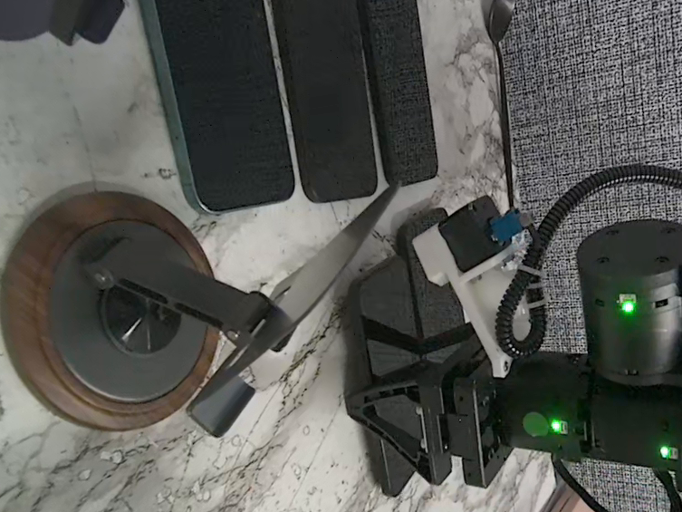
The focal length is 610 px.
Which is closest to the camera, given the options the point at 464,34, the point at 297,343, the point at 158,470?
the point at 158,470

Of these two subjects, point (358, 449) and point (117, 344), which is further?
point (358, 449)

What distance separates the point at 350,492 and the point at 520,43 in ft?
1.72

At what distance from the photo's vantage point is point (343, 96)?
404 mm

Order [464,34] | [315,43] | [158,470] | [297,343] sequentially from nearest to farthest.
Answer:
1. [158,470]
2. [297,343]
3. [315,43]
4. [464,34]

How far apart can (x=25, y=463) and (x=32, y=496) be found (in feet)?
0.04

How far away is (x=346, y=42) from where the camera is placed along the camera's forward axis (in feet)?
1.34

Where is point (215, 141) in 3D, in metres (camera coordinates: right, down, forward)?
(-0.057, -0.050, 0.317)

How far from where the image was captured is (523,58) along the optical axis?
699 millimetres

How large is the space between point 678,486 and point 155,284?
26.2cm

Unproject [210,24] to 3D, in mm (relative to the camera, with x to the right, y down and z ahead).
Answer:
(-58, -101, 321)

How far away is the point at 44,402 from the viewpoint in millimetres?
248

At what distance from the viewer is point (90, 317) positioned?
0.838ft

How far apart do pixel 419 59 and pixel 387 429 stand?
268mm

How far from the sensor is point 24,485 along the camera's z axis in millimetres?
241

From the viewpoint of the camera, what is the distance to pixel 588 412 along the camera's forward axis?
299 millimetres

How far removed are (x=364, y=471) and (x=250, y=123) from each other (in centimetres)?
21.8

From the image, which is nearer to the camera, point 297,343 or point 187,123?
point 187,123

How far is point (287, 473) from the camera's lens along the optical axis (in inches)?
13.57

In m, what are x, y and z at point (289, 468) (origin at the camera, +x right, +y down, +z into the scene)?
(-0.027, 0.115, 0.347)

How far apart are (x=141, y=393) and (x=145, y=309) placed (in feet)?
0.11

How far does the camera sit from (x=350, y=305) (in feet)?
1.32

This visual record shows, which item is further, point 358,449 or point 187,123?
point 358,449
